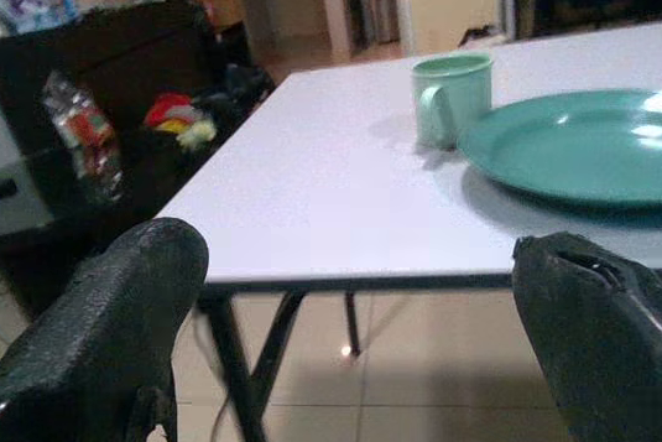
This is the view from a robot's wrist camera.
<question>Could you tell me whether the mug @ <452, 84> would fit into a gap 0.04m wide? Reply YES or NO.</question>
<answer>NO</answer>
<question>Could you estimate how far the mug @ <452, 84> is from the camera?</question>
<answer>approximately 443mm</answer>
